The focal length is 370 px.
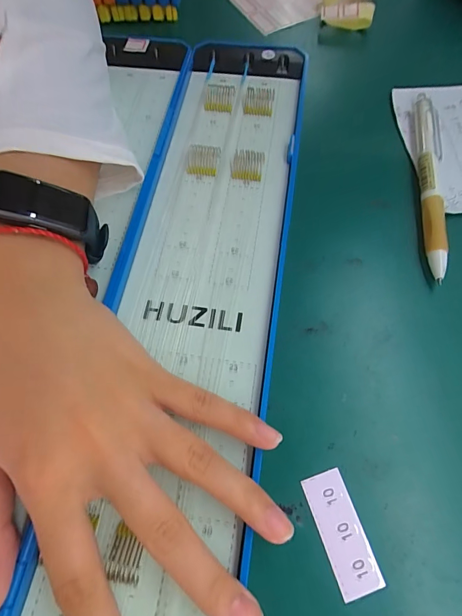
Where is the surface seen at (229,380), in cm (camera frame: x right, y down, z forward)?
(-0.1, 3.5, 18.1)

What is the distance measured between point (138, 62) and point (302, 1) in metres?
0.16

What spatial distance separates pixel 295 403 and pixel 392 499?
0.188 feet

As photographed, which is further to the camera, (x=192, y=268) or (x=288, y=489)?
(x=192, y=268)

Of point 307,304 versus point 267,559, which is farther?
point 307,304

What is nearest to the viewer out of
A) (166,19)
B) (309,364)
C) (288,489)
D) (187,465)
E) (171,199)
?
(187,465)

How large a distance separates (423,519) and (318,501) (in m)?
0.05

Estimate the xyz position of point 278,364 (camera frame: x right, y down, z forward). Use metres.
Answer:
(0.024, 0.029, 0.187)

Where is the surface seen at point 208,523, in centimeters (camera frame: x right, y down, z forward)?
(-1.0, 9.1, 15.6)

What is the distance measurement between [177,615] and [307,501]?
0.220ft

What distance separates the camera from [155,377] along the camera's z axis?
162 millimetres

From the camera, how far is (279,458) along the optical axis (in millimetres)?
169

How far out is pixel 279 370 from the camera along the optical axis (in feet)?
0.61

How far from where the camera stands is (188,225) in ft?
0.72

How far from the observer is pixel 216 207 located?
0.23 meters

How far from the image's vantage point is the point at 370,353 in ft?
0.63

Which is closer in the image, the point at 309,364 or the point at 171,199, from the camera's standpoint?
the point at 309,364

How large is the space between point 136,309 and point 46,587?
0.12 metres

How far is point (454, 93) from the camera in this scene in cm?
26.3

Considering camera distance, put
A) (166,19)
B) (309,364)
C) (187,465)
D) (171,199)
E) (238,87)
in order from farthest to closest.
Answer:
(166,19) > (238,87) > (171,199) > (309,364) > (187,465)

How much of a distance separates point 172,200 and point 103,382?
124 mm

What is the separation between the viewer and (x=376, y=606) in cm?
14.7

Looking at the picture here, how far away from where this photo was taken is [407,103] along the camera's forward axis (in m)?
0.26
